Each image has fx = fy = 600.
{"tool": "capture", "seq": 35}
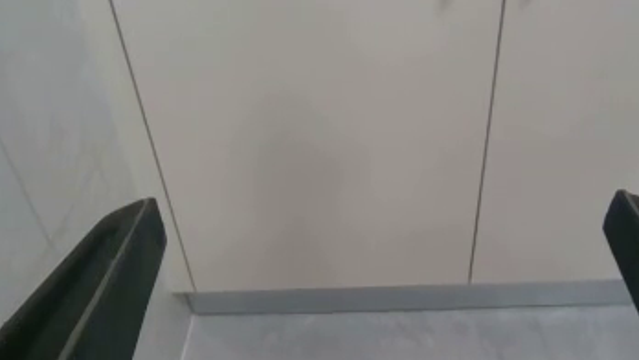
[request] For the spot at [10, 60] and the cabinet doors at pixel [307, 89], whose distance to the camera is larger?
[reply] cabinet doors at pixel [307, 89]
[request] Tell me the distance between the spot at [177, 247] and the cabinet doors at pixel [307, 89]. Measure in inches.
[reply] 11.7
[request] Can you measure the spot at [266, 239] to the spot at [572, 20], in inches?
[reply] 17.6
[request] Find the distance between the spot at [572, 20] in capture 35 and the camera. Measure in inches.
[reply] 24.6
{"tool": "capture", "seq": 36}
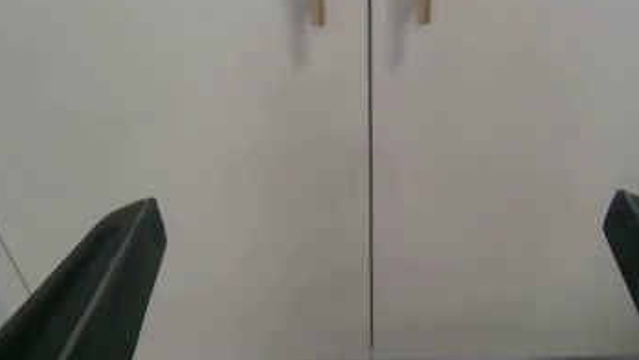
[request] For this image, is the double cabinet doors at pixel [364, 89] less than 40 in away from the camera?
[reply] yes
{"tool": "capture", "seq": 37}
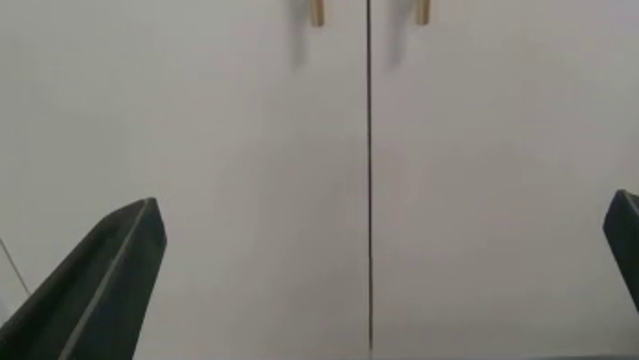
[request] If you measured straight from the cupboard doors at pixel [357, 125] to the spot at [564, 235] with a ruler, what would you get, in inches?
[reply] 10.1
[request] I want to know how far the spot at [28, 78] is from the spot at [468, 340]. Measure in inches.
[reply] 21.7
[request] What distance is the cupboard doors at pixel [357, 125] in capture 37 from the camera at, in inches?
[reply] 21.6
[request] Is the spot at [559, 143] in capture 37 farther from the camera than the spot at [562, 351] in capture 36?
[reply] no
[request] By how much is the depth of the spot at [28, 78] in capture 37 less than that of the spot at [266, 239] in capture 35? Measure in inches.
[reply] 10.6
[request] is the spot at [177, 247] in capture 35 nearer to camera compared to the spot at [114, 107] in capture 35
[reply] no
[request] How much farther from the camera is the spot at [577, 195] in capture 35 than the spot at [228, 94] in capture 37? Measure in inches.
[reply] 8.6
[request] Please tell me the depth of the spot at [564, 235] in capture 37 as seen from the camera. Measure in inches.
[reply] 24.3
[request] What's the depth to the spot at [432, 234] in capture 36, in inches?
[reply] 24.5
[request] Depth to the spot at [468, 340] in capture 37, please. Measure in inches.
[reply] 28.2
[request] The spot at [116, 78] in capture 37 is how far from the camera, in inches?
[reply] 20.8
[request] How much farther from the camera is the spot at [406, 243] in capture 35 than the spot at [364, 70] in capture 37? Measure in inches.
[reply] 11.2
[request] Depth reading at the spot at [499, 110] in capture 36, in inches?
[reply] 21.1
